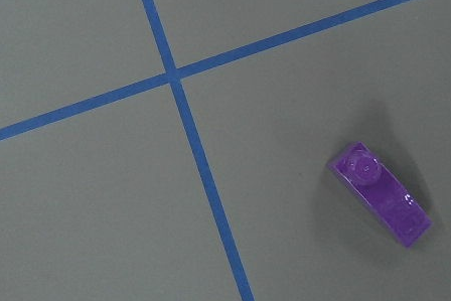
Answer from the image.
In the real world, how wide is the purple block? Tell me briefly.
32 mm wide.

How far does the purple block extend at its longest? Tell me briefly.
That's around 94 mm.

